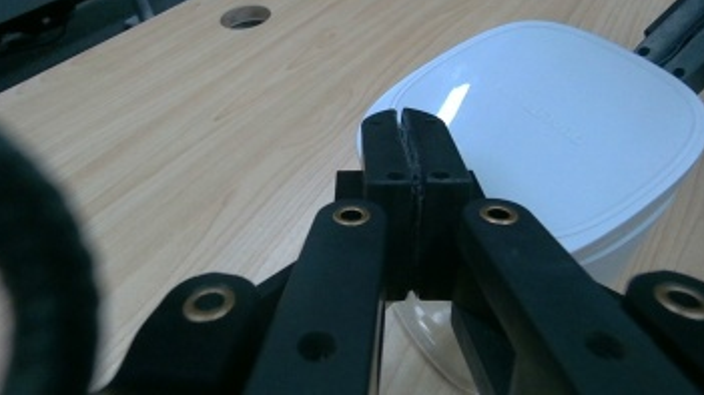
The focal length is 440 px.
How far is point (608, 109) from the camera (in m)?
0.108
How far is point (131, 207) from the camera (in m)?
0.260
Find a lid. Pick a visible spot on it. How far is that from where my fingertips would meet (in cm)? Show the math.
Where the fingertips would meet: pixel (408, 162), depth ≈ 11.2 cm
Lid: pixel (580, 127), depth ≈ 10.8 cm
Forward = object depth - fingertip depth = 10.8 - 11.2 = -0.4 cm
Right of the fingertips ≈ 4.3 cm
Down from the fingertips ≈ -0.9 cm
Distance = √(forward² + right² + down²) = √((-0.4)² + 4.3² + (-0.9)²) = 4.4 cm
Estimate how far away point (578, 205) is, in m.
0.097
